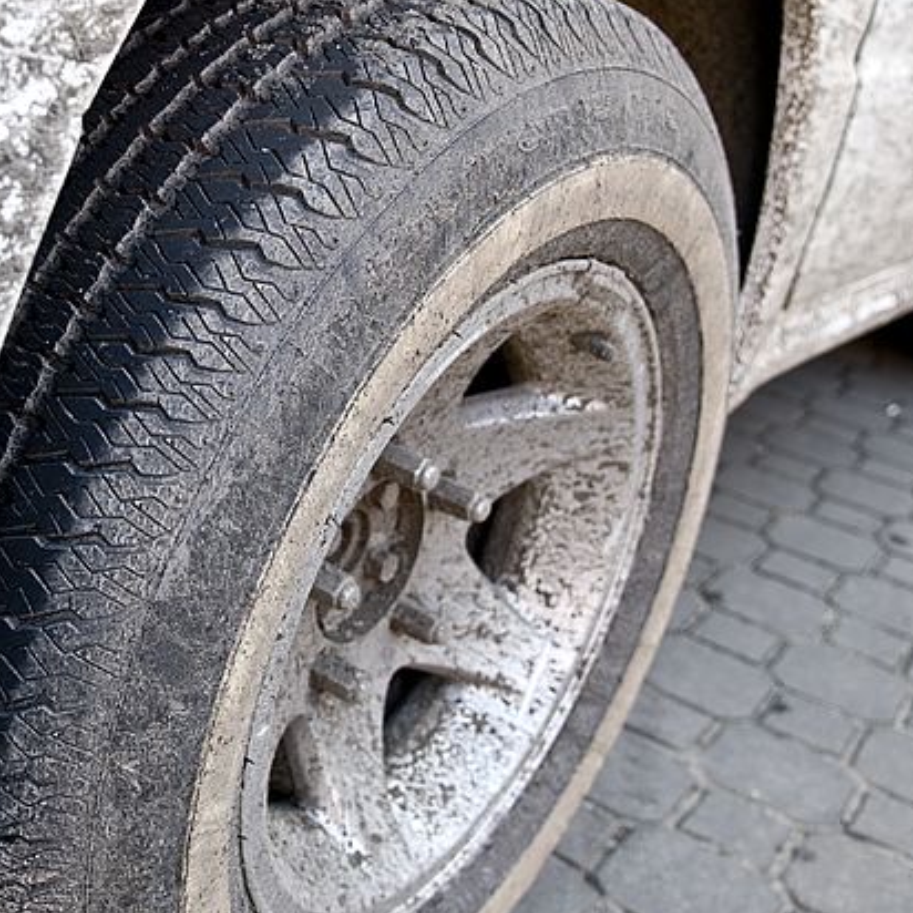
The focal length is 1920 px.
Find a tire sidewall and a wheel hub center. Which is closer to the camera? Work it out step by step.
Tire sidewall: at (324, 442), depth ≈ 104.4 cm
Wheel hub center: at (375, 557), depth ≈ 137.4 cm
Comparison: 104.4 < 137.4
Answer: tire sidewall
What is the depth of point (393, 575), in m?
1.385
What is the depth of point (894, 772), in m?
1.759
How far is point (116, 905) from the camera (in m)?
1.055
